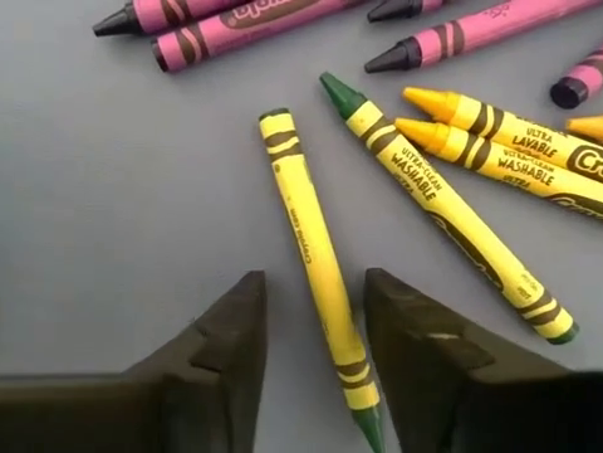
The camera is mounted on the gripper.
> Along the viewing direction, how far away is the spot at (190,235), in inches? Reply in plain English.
About 4.1 inches from the camera.
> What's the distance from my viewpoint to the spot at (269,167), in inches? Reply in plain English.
Around 4.2 inches.
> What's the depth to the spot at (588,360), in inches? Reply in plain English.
Maybe 4.5 inches.
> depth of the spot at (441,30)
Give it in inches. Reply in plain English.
Around 4.1 inches.
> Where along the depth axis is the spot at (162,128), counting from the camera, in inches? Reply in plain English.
The camera is 4.1 inches from the spot at (162,128).
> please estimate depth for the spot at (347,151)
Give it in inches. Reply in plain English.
The spot at (347,151) sits about 4.3 inches away.
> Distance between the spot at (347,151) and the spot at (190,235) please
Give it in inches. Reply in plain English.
That's roughly 1.8 inches.
